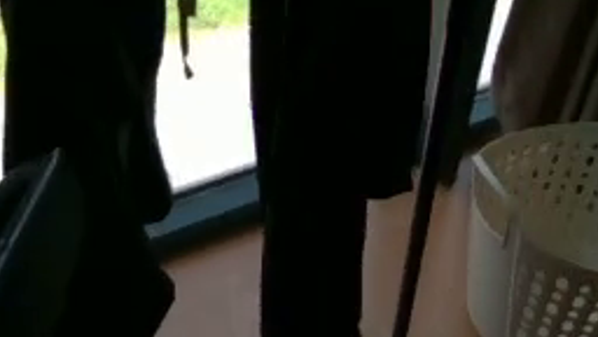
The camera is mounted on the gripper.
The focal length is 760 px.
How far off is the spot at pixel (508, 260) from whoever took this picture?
122 cm

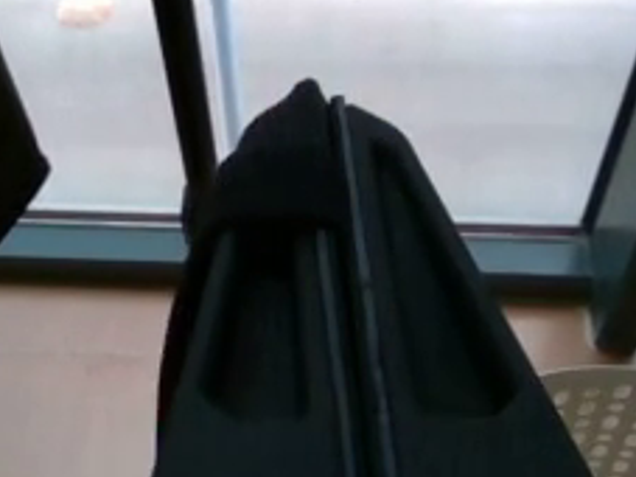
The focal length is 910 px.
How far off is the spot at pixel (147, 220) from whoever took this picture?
147 cm

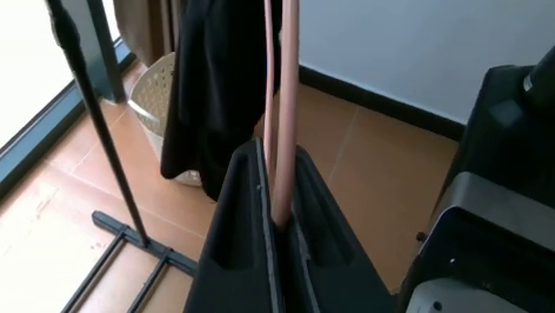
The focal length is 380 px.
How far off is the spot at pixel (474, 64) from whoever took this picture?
134 cm

